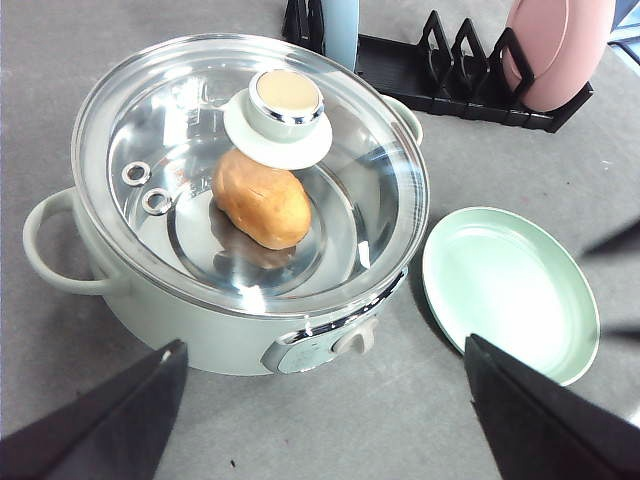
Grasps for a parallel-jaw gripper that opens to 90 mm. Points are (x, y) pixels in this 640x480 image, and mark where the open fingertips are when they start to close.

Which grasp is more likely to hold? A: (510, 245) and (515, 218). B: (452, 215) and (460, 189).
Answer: A

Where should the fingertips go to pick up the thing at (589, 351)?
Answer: [[477, 204], [482, 242]]

